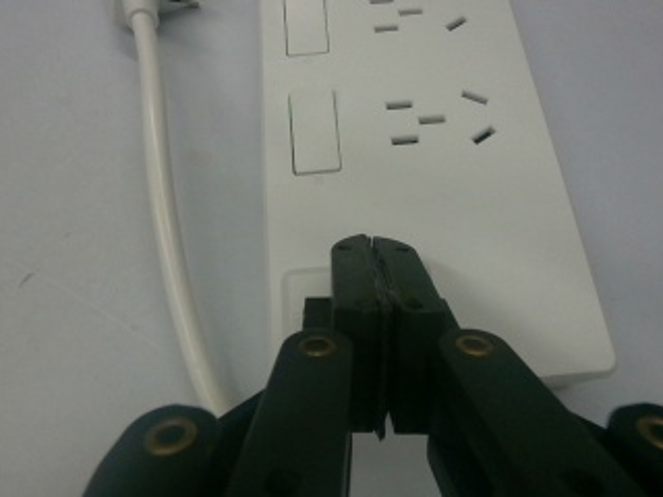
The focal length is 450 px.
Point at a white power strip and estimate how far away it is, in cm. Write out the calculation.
Location: (409, 150)
Edge pixels: (265, 195), (563, 189)
Size in the image = √((563 − 265)² + (195 − 189)²) = 298 px
Physical size ≈ 8.4 cm
Depth = focal length × physical size / size in the image = 450 × 8.4 / 298 = 12.7 cm
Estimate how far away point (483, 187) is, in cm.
12.6
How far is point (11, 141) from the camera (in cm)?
16.8
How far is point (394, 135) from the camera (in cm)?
13.4
